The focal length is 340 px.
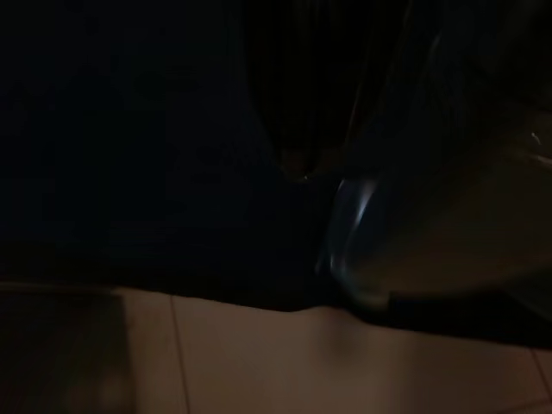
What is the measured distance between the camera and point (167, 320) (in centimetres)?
55.3
